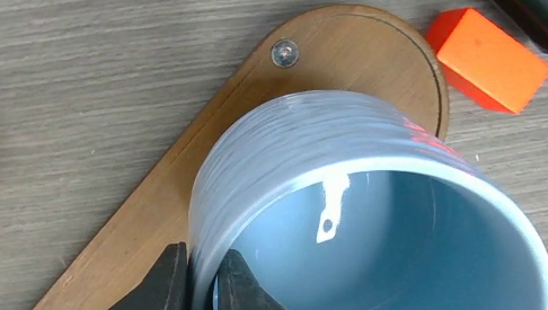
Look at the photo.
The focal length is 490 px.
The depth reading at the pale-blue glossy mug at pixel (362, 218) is 19 cm.
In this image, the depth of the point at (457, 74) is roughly 24 cm.
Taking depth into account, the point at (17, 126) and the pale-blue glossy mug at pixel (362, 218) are 17 cm apart.
